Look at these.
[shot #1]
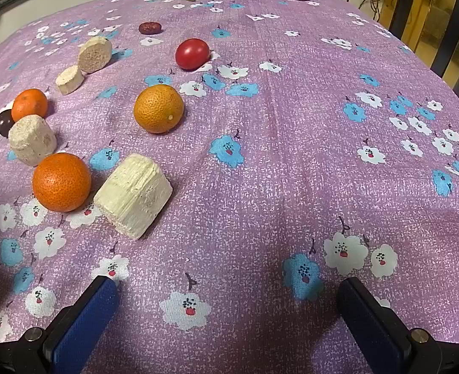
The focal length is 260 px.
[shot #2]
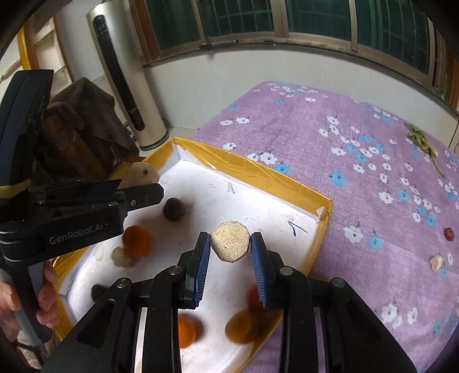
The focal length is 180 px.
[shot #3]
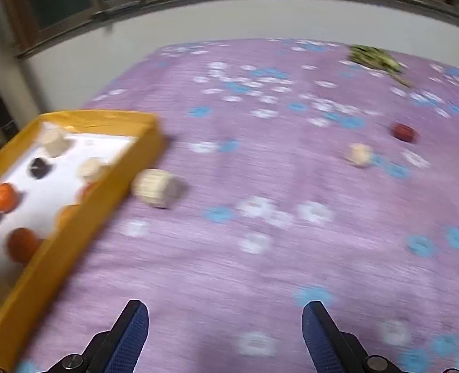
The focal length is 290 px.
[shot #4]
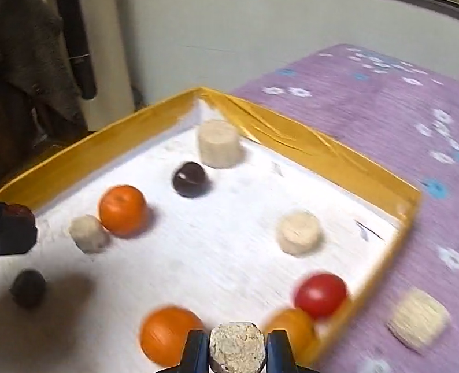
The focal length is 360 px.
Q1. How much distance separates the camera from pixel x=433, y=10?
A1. It's about 93cm away.

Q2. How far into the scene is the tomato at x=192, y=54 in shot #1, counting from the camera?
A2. The depth is 20cm.

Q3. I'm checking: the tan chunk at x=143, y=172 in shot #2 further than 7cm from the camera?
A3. Yes.

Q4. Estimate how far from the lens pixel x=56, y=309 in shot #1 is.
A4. That's 9cm.

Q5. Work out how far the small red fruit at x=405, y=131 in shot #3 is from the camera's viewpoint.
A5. Around 27cm.

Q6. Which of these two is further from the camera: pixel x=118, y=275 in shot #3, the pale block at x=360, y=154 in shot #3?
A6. It would be the pale block at x=360, y=154 in shot #3.

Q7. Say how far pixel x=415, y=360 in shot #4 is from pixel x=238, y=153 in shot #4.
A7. 21cm

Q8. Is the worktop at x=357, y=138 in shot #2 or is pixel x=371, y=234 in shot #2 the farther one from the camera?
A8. Farther: the worktop at x=357, y=138 in shot #2

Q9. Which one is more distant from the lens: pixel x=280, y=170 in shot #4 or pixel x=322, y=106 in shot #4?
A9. Pixel x=322, y=106 in shot #4 is the more distant one.

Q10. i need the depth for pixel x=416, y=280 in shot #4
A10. 21cm or so.

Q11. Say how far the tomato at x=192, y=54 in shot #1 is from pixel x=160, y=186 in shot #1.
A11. Close to 14cm.

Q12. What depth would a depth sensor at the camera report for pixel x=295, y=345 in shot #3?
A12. I'd estimate 14cm.

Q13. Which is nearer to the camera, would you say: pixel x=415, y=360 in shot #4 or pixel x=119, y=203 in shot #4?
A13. Pixel x=415, y=360 in shot #4 is closer to the camera.

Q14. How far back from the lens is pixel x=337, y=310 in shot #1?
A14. I'd say 10cm.

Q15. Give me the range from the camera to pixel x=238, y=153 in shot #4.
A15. 30cm from the camera.

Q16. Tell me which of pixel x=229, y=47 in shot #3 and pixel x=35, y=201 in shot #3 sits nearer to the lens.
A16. It's pixel x=35, y=201 in shot #3.

